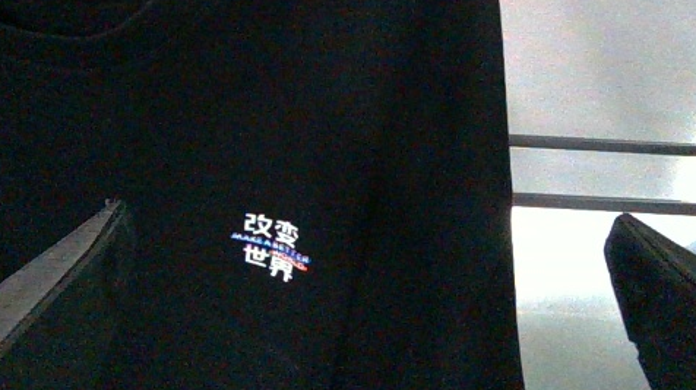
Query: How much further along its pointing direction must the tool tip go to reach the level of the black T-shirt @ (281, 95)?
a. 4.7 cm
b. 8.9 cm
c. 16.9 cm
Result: c
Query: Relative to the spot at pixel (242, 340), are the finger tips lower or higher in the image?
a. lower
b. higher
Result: b
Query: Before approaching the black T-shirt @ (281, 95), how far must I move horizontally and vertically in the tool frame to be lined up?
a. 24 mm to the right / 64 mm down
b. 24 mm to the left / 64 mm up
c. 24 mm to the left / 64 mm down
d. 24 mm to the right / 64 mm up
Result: c
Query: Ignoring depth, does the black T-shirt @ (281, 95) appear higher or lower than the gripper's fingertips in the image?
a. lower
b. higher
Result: b
